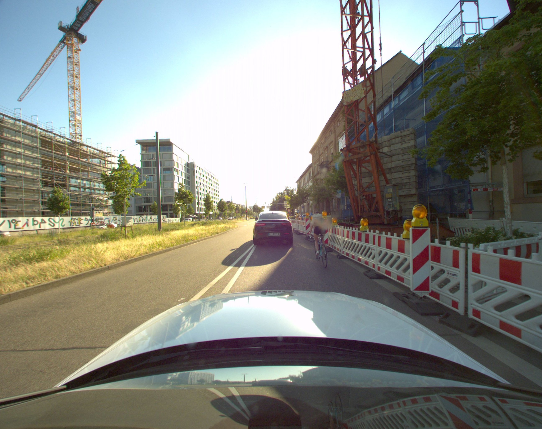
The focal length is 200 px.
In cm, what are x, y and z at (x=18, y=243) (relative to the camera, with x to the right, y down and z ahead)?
(-2113, 243, 1669)

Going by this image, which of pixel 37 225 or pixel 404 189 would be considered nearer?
pixel 404 189

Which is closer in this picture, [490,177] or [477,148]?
[477,148]

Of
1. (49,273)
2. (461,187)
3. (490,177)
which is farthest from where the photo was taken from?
(461,187)

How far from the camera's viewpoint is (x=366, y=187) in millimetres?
9335

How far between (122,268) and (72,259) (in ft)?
5.92

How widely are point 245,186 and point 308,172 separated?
84.1 feet

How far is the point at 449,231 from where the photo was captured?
7.75m

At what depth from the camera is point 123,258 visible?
6.85 meters

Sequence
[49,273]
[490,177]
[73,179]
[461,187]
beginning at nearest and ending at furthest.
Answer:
[49,273] → [490,177] → [461,187] → [73,179]

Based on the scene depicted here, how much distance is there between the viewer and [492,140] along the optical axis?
5.02 m

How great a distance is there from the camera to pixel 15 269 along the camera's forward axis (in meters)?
5.34

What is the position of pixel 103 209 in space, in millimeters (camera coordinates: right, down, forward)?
(-47105, -896, 55801)

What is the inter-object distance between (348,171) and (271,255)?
4.94 metres

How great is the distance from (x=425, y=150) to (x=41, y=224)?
52441mm

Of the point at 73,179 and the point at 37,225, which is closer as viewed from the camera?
the point at 37,225

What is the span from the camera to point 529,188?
8.19 m

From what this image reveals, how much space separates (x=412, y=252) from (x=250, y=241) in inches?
361

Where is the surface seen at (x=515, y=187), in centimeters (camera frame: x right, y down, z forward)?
(966, -103, 814)

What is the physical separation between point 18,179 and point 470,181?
62.9m

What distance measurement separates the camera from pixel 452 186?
9081mm

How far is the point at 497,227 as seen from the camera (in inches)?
208

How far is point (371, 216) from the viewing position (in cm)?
943
